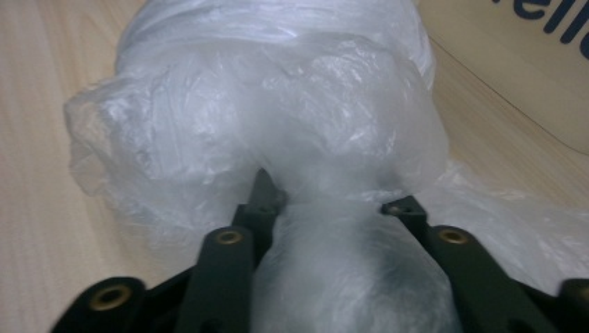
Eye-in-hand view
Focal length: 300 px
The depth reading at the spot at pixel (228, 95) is 113 mm.
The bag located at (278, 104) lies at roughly 108 mm from the camera.
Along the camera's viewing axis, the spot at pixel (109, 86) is 123 mm out.
